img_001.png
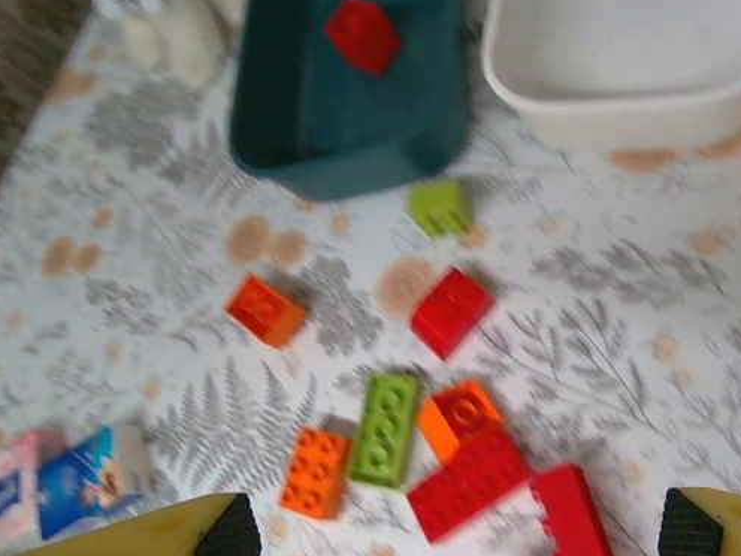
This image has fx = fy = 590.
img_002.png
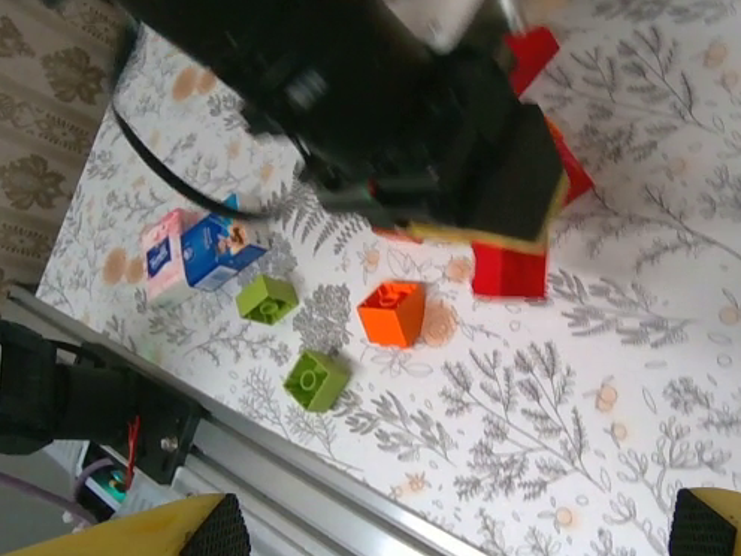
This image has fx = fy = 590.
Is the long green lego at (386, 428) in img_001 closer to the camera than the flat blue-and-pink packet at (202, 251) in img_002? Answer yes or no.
yes
